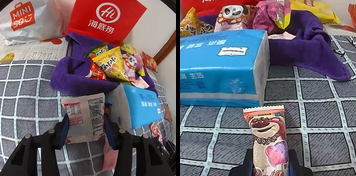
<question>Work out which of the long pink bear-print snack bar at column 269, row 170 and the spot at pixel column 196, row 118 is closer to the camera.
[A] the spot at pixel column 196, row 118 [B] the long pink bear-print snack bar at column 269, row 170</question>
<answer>[B]</answer>
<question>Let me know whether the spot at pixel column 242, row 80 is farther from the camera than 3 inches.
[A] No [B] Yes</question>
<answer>[B]</answer>
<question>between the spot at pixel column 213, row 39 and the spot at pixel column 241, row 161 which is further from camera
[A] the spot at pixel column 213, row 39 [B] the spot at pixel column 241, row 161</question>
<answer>[A]</answer>
